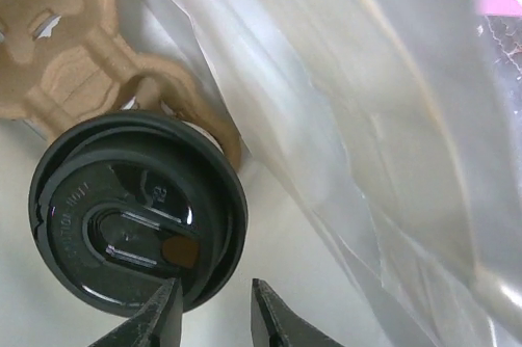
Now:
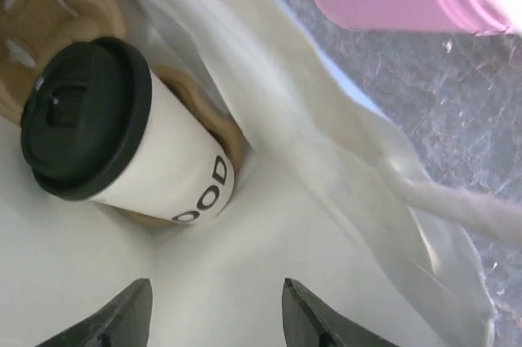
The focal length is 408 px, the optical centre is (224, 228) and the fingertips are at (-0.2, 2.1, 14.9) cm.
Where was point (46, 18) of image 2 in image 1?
out of view
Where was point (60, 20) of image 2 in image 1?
out of view
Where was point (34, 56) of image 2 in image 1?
[4, 30]
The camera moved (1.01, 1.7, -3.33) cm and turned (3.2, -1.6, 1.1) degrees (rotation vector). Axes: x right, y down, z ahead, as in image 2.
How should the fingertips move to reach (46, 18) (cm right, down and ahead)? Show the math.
Match in image 1: out of view, so can't triangulate
Depth by eye ≈ 25.2 cm
Right of the camera ≈ -11.2 cm
Down from the camera ≈ -13.2 cm
Offset = (right, down, depth) - fingertips = (-11.2, -13.2, 25.2) - (-0.2, 2.1, 14.9) = (-11.0, -15.3, 10.3) cm
Between the fingers? no
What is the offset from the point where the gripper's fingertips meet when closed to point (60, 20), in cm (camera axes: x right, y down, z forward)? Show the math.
Match in image 1: out of view, so can't triangulate
Depth by eye ≈ 25.2 cm
Right of the camera ≈ -10.2 cm
Down from the camera ≈ -13.0 cm
Offset = (right, down, depth) - fingertips = (-10.2, -13.0, 25.2) - (-0.2, 2.1, 14.9) = (-10.0, -15.1, 10.3) cm
Between the fingers? no
